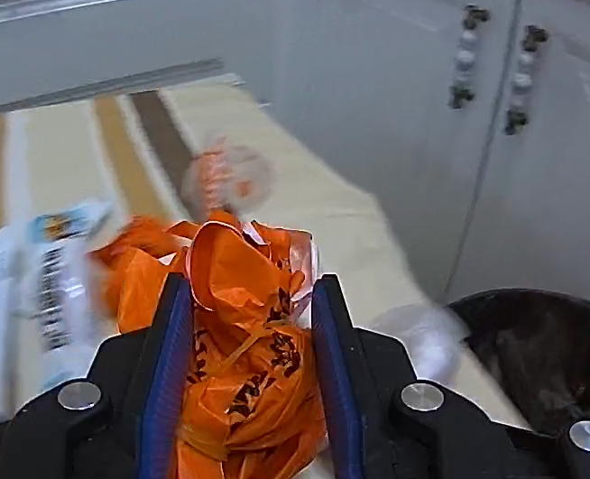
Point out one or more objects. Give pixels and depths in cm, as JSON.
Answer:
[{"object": "crumpled orange printed bag", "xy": [244, 383], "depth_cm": 11.0}, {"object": "printed paper package", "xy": [63, 300], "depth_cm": 22.8}]

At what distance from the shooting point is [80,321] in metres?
0.227

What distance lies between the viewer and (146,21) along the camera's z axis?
2.275ft

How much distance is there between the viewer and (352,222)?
334 mm

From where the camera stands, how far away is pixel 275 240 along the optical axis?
13.5cm

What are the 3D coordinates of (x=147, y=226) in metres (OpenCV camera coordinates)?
(-0.070, -0.005, 0.260)

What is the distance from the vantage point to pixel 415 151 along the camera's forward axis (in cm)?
70.0

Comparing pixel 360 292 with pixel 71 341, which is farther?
pixel 360 292

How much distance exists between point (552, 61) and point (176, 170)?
0.378m

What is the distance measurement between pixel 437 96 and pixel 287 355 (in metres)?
0.576

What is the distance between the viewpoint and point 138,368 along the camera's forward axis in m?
0.086

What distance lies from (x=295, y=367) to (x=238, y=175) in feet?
0.719

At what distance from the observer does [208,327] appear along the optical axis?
0.390ft

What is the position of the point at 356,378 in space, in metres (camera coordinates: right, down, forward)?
(0.010, 0.022, 0.085)

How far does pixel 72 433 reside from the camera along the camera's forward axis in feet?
0.225

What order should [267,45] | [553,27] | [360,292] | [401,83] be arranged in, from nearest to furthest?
[360,292] → [553,27] → [401,83] → [267,45]

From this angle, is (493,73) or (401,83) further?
(401,83)

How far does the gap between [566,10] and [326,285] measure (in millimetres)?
472
